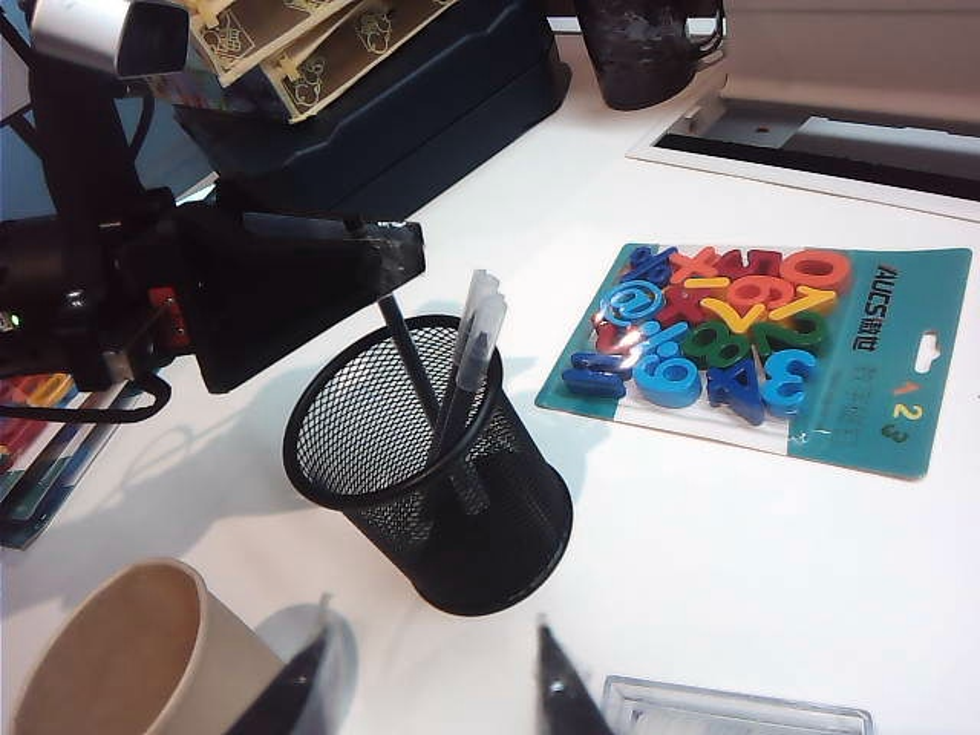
left shift needed to align gripper with the tan paper cup at x=155, y=659?
Yes
my fingertips and the pen container at x=470, y=521, less than 11 centimetres apart?
No
